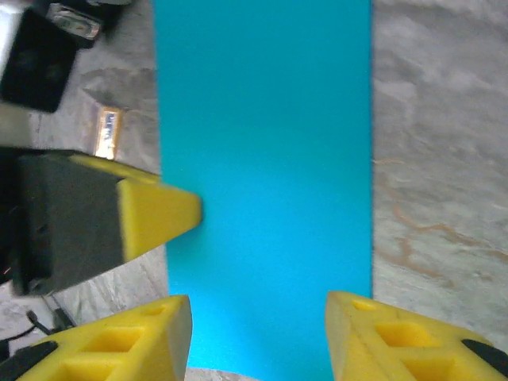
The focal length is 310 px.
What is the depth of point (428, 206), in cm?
10.8
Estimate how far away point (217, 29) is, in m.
0.14
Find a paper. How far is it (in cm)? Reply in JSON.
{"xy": [262, 151], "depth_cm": 13.8}
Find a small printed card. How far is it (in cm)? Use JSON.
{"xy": [107, 132], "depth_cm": 30.2}
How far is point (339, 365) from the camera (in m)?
0.08
